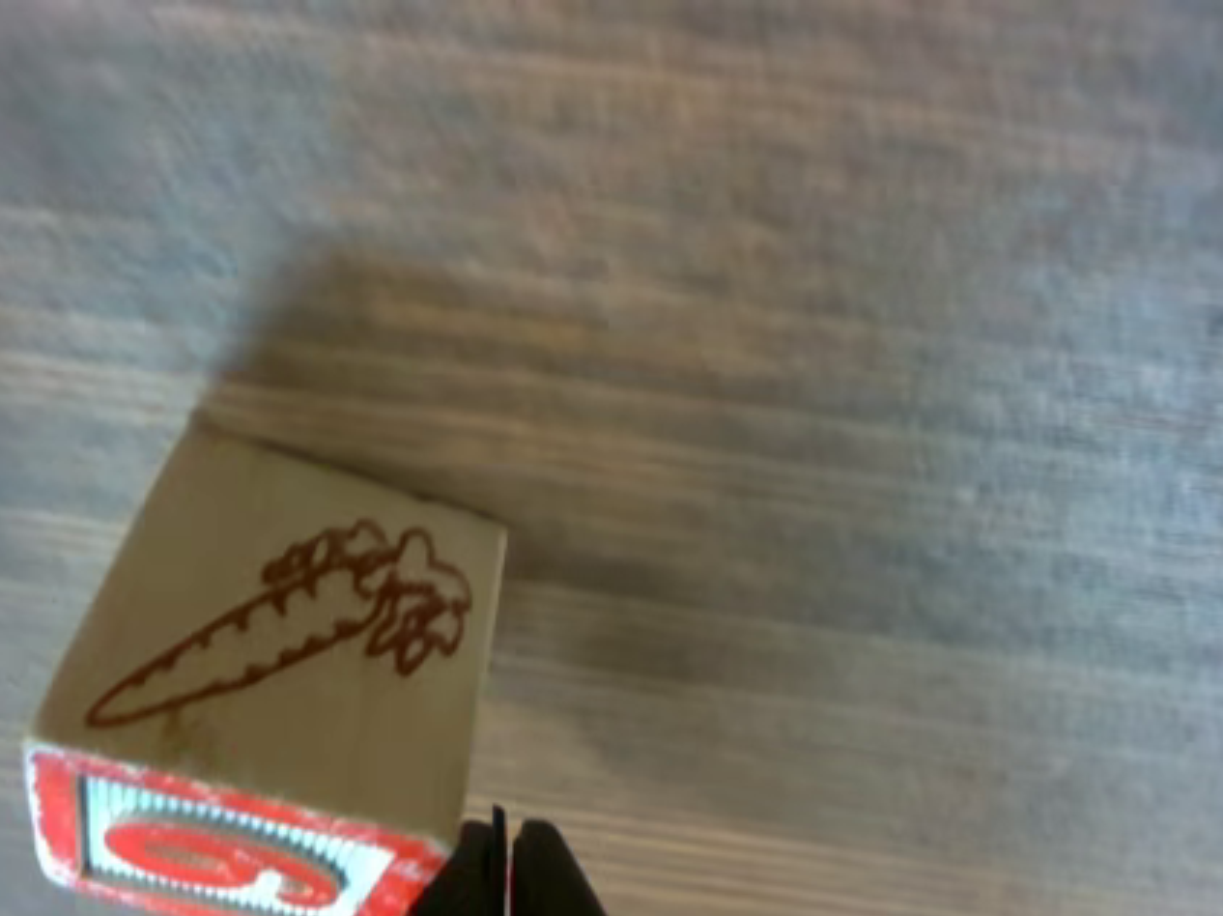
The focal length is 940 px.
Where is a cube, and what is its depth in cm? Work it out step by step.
Location: (247, 743)
Opposite edges: (76, 637), (467, 765)
Span in pixels = sqrt((467 - 76)**2 + (765 - 637)**2) = 411 px
True span ~ 3.0 cm
Depth = focal length * true span / span in pixels = 940 * 3.0 / 411 = 6.9 cm
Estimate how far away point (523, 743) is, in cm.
11.3
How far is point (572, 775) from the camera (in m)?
0.118
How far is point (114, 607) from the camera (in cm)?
7.1
